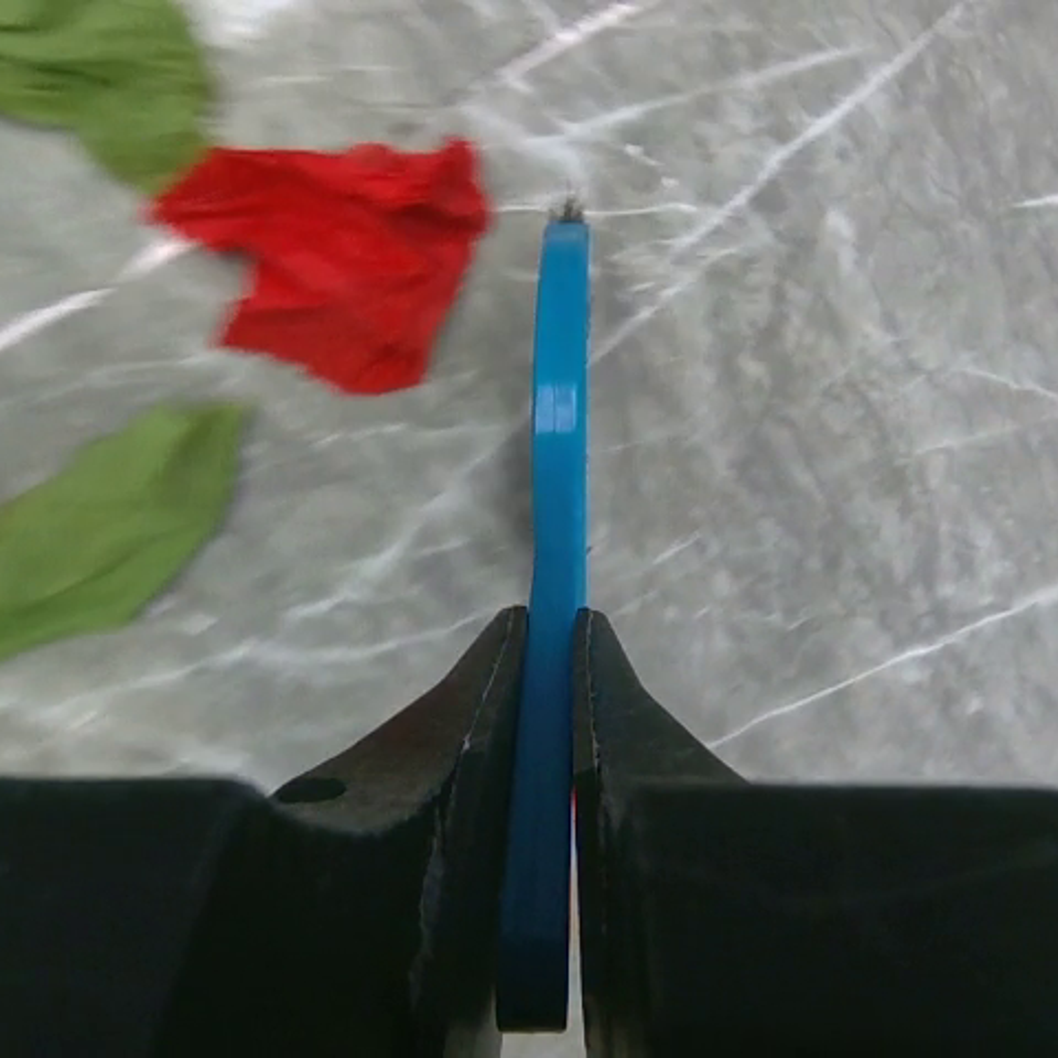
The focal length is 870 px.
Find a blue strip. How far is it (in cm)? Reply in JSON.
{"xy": [532, 975], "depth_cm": 10.2}
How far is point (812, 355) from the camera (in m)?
0.264
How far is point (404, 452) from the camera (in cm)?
22.7
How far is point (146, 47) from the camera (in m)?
0.168
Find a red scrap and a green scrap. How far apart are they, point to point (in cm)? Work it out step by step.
Red scrap: pixel (355, 236), depth ≈ 18.9 cm
Green scrap: pixel (71, 556), depth ≈ 19.0 cm
Offset in the image plane ≈ 9.4 cm
Depth offset = 19.0 - 18.9 = 0.1 cm
Distance = √(offset in the image plane² + depth offset²) = √(9.4² + 0.1²) = 9.4 cm
